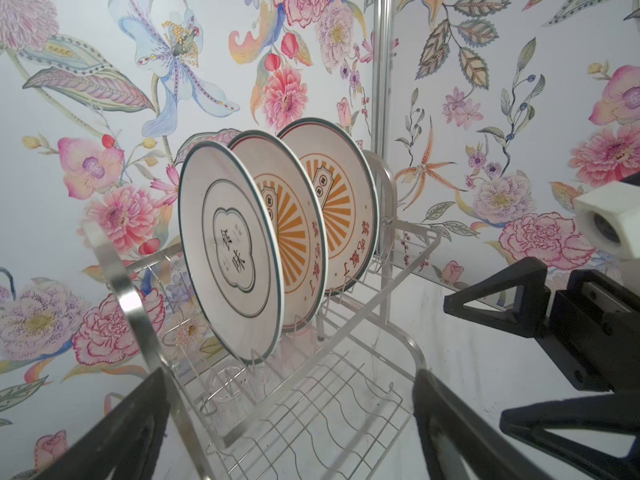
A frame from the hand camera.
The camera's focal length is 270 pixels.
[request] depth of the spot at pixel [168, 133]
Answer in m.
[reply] Around 0.447m
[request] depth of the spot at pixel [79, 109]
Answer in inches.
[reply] Around 13.9in
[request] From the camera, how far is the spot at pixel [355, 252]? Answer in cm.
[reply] Around 29.4cm
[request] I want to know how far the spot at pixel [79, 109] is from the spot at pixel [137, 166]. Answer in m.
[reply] Around 0.103m
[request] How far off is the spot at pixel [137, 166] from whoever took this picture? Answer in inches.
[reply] Around 16.8in
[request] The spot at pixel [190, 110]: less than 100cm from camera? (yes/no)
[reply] Yes
